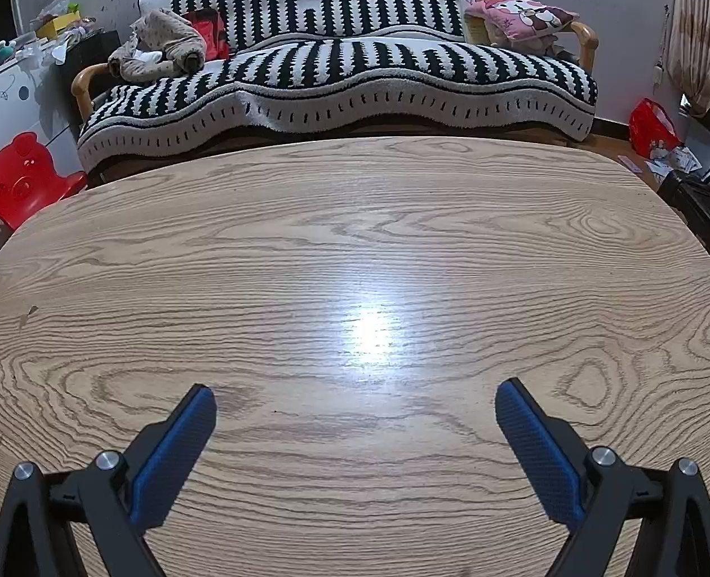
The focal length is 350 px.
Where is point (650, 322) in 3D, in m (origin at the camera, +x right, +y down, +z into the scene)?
(0.269, 0.031, 0.229)

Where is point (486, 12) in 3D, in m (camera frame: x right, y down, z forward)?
(0.446, -0.946, 0.839)

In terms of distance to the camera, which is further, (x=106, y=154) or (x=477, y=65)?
(x=106, y=154)

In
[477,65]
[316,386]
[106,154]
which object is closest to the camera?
[316,386]

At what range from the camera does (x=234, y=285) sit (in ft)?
0.94

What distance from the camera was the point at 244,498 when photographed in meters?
0.17

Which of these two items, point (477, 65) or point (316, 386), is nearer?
point (316, 386)

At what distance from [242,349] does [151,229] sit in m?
0.23

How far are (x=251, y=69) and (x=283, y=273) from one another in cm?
77.4

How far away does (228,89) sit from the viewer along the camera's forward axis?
748 mm

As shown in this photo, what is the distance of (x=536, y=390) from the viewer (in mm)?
206

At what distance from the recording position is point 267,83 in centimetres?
75.2

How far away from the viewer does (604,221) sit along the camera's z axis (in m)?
0.32

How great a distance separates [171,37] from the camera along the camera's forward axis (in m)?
0.85

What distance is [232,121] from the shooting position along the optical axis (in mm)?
799

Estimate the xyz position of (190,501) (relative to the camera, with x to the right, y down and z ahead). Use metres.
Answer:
(-0.103, 0.133, 0.169)

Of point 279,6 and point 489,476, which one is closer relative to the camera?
point 489,476

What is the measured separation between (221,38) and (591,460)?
1.43 m

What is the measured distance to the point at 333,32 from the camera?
102.4cm

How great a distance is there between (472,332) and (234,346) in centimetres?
17.6

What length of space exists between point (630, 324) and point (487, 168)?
0.26 meters

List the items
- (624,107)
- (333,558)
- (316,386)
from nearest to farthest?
(333,558) → (316,386) → (624,107)

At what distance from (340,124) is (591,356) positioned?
31.68 inches
